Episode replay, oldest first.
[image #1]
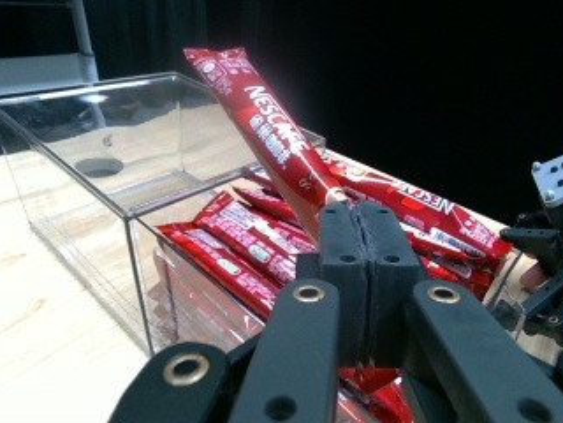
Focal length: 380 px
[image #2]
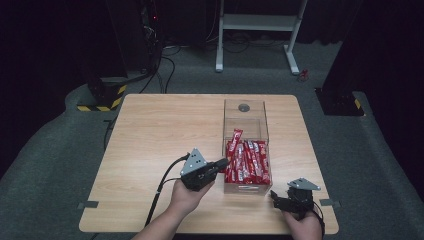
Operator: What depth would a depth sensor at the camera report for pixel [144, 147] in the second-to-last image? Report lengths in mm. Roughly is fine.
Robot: 382 mm
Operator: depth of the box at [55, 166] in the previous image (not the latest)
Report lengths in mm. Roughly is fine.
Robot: 227 mm
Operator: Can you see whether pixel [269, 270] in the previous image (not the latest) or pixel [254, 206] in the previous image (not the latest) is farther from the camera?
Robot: pixel [254, 206] in the previous image (not the latest)
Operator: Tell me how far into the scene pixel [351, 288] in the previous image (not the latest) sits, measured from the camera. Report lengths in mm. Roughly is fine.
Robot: 78 mm
